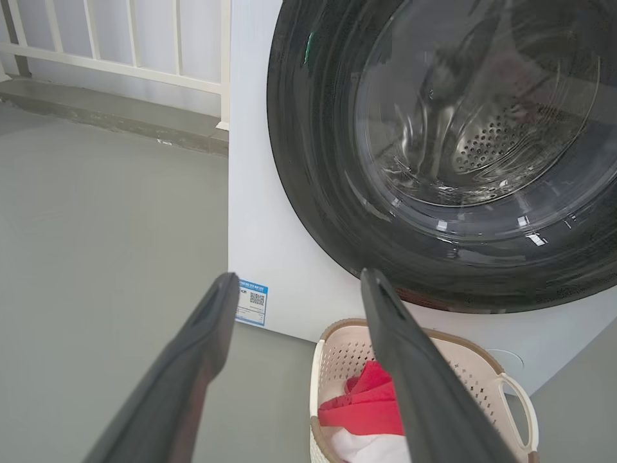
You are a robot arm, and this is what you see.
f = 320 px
Estimate depth: pixel column 315, row 209. (Unit: cm) Number only.
37.9
Camera-to-pixel column 317, row 315 range in cm? Number only.
51.1
How far away does pixel column 250, row 256 sit from the point where this was shot in cm? Number only.
47.1
